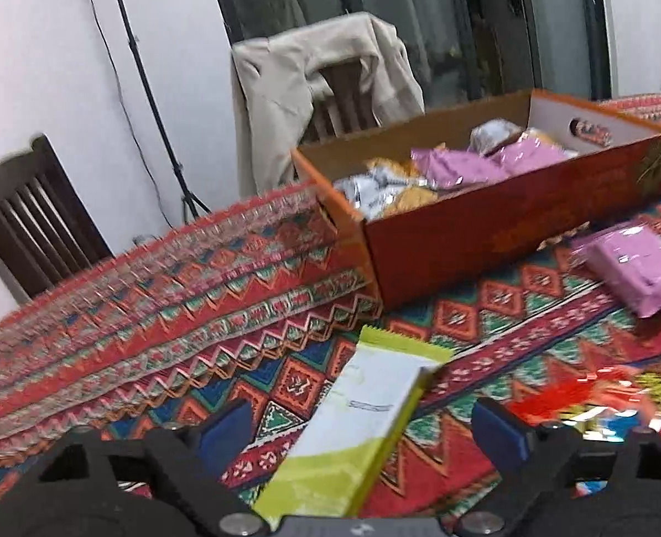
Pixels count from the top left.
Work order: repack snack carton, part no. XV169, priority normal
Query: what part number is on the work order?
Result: The part number is XV169.
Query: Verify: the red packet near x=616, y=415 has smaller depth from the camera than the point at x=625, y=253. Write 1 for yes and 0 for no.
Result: 1
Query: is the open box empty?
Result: No, there are several wrapped packets inside it.
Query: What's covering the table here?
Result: A colourful patterned cloth with zigzag and diamond designs covers it.
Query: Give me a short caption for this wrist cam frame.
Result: Gripper over a wrapped bar
